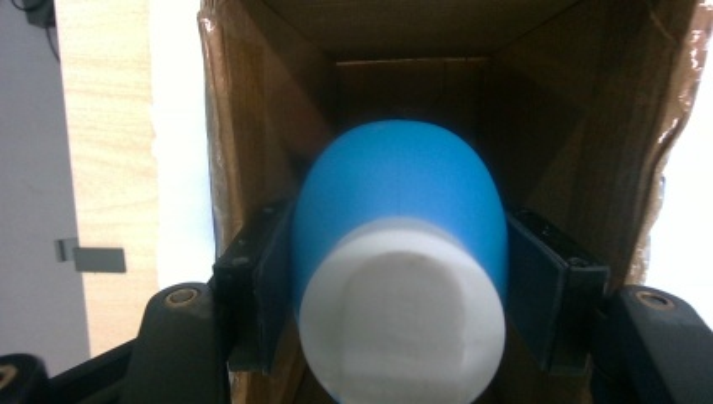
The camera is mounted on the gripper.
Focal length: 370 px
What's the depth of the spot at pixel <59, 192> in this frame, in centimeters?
101.2 centimeters
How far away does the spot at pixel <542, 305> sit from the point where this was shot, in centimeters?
7.8 centimeters
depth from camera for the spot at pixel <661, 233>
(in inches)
9.3 inches
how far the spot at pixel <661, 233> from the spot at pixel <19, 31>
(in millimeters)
1389 millimeters
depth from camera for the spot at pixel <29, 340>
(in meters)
1.089 meters
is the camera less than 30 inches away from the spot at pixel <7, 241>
no
